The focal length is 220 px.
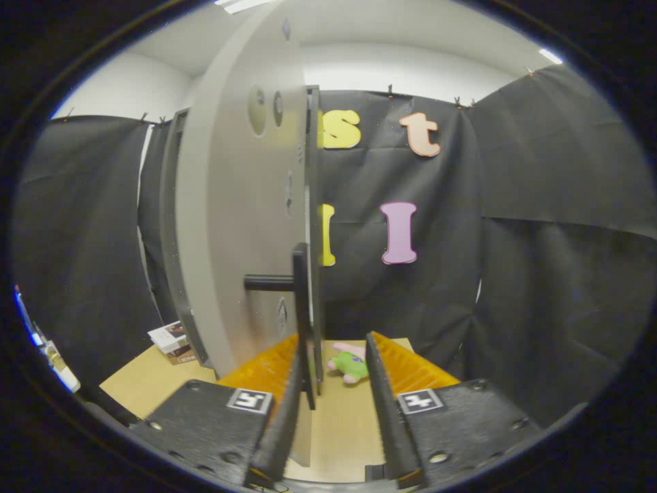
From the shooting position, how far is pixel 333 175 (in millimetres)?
939

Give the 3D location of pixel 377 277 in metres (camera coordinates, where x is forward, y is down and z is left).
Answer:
(0.998, 0.162, -0.223)

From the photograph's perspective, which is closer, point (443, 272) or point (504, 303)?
point (504, 303)

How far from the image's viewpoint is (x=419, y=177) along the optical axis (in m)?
0.907

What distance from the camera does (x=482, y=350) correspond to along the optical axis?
2.707ft

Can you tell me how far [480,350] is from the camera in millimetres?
846

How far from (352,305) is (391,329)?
0.267 m

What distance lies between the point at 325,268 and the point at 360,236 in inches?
8.90

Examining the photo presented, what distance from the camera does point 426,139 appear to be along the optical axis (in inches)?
34.12

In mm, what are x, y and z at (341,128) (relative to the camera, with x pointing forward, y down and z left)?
(894, -620, -57)

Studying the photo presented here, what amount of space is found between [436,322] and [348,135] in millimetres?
1151

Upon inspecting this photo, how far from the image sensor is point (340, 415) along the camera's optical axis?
44.2cm

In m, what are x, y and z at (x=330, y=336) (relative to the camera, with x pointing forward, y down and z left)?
(1.060, 0.525, -0.007)

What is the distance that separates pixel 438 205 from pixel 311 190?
736mm

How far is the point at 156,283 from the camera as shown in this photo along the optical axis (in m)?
0.944

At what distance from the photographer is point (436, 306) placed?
1.007 m

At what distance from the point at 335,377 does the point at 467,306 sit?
0.802 m

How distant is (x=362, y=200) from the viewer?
0.945 metres

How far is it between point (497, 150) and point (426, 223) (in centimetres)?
54.9
